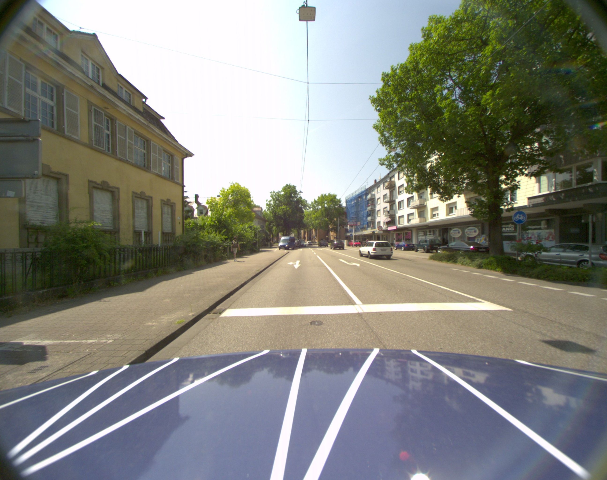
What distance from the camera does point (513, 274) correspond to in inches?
365

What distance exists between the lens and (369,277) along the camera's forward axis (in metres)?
9.76

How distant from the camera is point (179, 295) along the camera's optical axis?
648 cm

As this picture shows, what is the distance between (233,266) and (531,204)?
68.9ft

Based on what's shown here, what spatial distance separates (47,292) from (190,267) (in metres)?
6.06

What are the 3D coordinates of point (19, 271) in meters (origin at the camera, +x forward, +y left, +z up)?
(4.87, 6.51, -0.67)

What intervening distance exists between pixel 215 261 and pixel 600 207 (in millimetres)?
23066

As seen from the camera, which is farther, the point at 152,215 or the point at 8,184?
the point at 152,215

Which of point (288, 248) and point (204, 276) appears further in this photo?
point (288, 248)

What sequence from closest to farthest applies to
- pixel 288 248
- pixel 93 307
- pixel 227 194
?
pixel 93 307 < pixel 227 194 < pixel 288 248

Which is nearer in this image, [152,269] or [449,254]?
[152,269]

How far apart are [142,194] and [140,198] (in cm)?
28

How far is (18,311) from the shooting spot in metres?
4.63

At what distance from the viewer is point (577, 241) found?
45.5 ft

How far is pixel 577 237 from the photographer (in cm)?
1380

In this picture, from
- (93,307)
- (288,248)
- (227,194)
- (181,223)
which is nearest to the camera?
(93,307)

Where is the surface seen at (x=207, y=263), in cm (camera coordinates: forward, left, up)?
(1385, 631, -134)

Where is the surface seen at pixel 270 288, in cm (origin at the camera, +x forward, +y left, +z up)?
(774, 125, -166)

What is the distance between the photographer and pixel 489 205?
1080 cm

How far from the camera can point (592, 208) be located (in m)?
12.2

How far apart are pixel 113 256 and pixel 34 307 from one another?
99.7 inches

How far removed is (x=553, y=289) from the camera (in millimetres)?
7718

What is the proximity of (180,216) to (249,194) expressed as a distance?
21008mm
